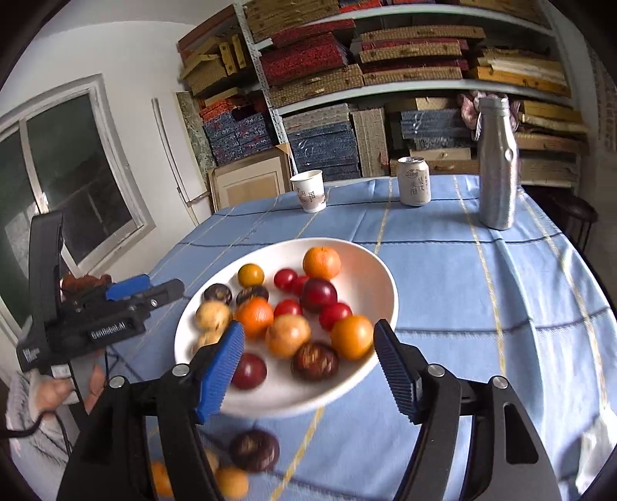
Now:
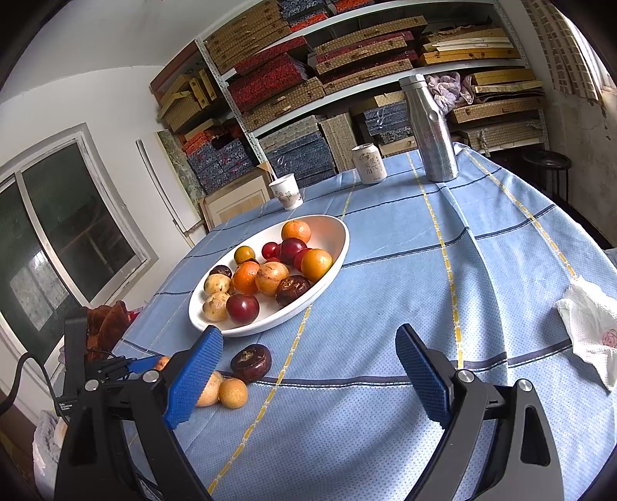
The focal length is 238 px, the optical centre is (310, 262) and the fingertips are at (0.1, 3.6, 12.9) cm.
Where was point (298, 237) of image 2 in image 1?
[327, 276]
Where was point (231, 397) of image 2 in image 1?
[228, 488]
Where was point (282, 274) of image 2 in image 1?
[302, 336]
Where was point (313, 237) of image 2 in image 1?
[342, 272]
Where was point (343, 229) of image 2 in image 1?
[388, 282]
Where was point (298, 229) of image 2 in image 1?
[327, 262]
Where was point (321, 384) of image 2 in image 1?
[340, 494]
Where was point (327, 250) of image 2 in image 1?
[363, 305]
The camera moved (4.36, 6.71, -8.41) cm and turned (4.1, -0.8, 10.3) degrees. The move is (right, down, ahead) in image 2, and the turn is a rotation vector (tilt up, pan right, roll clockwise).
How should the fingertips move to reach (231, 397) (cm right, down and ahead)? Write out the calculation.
Match in image 1: (228, 488)
Lens distortion: too large to triangulate
Depth ≈ 17.7 cm
Right of the camera ≈ -7.0 cm
Down from the camera ≈ 12.0 cm
Offset = (right, down, depth) - fingertips = (-7.0, 12.0, 17.7) - (0.1, 3.6, 12.9) = (-7.1, 8.4, 4.8) cm
Between the fingers? no
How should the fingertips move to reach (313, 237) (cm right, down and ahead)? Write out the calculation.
Match in image 1: (342, 272)
Lens distortion: small
Without the rotation = (342, 272) rotated by (-4.1, 0.8, -10.3) degrees = (348, 283)
Shift in y = 283 - 237 = 46 px
Pixels from centre = 283 - 262 = 21 px
Depth = (focal length · move down - pixels from centre · move ahead) / shift = (238 · 6.71 - 21 · (-8.41)) / 46 = (1596.98 - (-176.61)) / 46 = 1773.59 / 46 = 38.6 cm
Right of the camera = (x - centre x) · depth / focal length = (313 - 310) · 38.6 / 238 = 0.5 cm
Down from the camera = (y - centre y) · depth / focal length = (237 - 262) · 38.6 / 238 = -4.1 cm
Offset = (right, down, depth) - fingertips = (0.5, -4.1, 38.6) - (0.1, 3.6, 12.9) = (0.4, -7.7, 25.7) cm
Between the fingers? no
